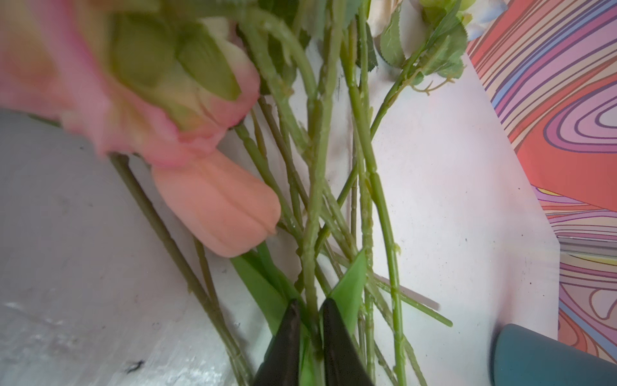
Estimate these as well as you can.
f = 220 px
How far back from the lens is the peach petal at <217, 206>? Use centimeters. Approx. 7.5 centimeters.
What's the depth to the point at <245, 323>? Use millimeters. Approx. 115 millimeters.
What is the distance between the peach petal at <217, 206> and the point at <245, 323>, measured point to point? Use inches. Approx. 2.9 inches.
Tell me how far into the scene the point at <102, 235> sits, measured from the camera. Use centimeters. Approx. 8.6 centimeters.
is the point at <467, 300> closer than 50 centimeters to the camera Yes.
